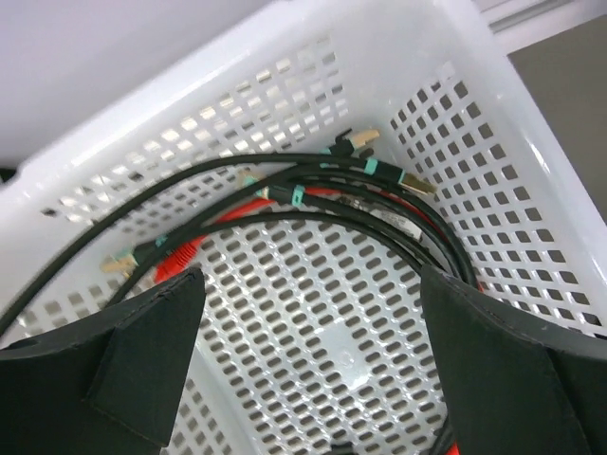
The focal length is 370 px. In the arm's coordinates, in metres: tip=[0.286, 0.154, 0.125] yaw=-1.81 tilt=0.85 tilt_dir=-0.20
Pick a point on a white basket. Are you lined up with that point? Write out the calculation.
White basket: at (313, 357)
Where the gripper would land if lowered vertically: (319, 252)
Error right in the picture ≈ -0.005 m
Error up in the picture ≈ -0.073 m
Picture right, in the arm's axes = (cos(yaw), sin(yaw)) = (cos(-1.81), sin(-1.81)) = (-0.237, -0.972)
Picture up, in the arm's axes = (-sin(yaw), cos(yaw)) = (0.972, -0.237)
Move = error right × picture right + error up × picture up = -0.005 × (-0.237, -0.972) + (-0.073) × (0.972, -0.237) = (-0.070, 0.022) m
Target = tip + move = (0.286, 0.154) + (-0.070, 0.022) = (0.216, 0.176) m
Length of the move = √((-0.070)² + 0.022²) = 0.073 m
Lined up (within 0.02 m)? 0.073 ≥ 0.02, so no
